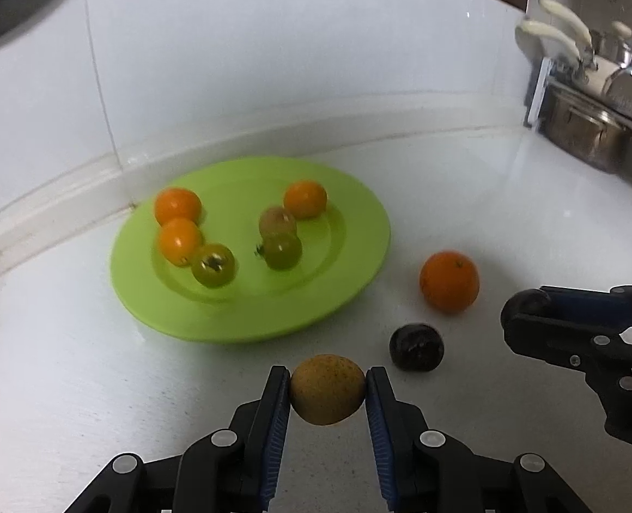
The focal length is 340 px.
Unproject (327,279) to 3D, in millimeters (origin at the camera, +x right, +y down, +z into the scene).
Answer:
(8, 15, 215)

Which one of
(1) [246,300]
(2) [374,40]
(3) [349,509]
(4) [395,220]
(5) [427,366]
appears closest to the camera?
(3) [349,509]

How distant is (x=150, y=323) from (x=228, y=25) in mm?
276

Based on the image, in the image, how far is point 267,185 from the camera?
0.311 meters

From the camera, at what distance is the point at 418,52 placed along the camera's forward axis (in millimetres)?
378

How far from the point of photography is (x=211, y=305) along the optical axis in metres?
0.201

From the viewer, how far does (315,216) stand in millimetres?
273

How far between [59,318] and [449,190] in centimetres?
38.7

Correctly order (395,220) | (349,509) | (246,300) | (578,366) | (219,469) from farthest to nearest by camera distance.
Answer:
(395,220), (246,300), (349,509), (578,366), (219,469)

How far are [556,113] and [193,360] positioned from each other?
2.306ft

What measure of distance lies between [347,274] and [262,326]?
66 mm

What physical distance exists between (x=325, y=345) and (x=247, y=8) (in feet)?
1.025

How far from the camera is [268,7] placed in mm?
265

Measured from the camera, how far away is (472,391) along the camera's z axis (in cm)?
16.5

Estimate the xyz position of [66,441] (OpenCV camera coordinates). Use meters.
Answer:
(-0.151, 0.105, 0.135)

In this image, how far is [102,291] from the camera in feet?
0.742

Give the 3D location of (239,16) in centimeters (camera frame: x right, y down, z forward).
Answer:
(-7.5, -23.6, 25.9)

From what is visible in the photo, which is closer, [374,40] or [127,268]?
[127,268]

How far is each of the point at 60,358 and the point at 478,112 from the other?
0.637m

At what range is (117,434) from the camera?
14.4 cm

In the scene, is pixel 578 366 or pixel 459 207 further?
pixel 459 207

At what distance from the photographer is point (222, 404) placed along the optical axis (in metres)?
0.163

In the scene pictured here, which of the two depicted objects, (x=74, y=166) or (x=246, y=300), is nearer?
(x=246, y=300)
